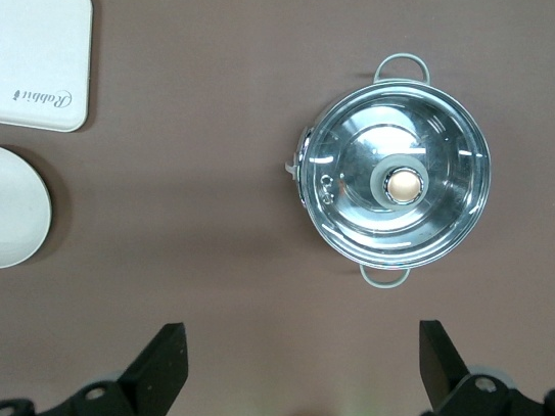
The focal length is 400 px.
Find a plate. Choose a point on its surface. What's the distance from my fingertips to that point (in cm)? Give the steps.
Where the fingertips would meet: at (303, 328), depth ≈ 16.4 cm
Plate: at (26, 209), depth ≈ 62.8 cm
Ahead = object depth - fingertip depth = 62.8 - 16.4 = 46.4 cm
Right of the fingertips ≈ -47.6 cm
Down from the fingertips ≈ -2.1 cm
Distance = √(ahead² + right² + down²) = √(46.4² + (-47.6)² + (-2.1)²) = 66.5 cm
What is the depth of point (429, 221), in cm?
55.6
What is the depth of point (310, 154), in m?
0.511
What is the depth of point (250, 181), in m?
0.632
